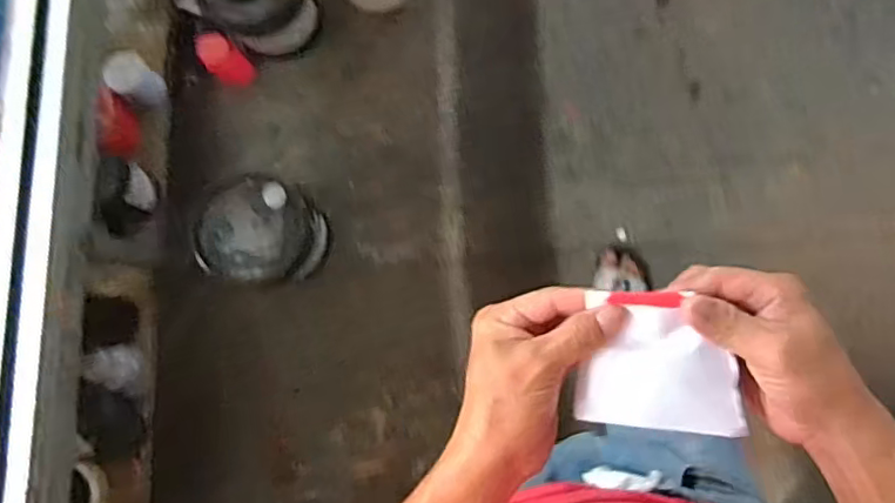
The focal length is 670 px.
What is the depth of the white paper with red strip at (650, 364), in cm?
41.1
